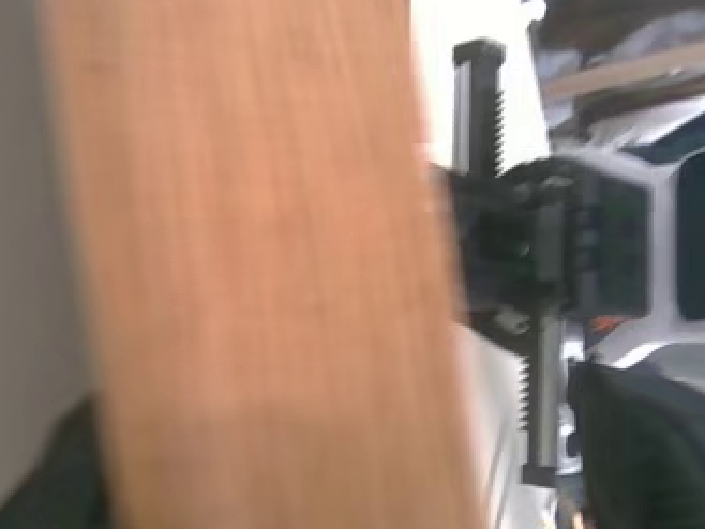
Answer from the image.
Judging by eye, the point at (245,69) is 2.9 inches from the camera.
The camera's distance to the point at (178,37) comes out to 2.9 inches.
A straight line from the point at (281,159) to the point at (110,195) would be 0.6 inches long.
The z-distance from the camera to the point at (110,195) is 2.8 inches.
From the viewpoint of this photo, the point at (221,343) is 2.7 inches away.
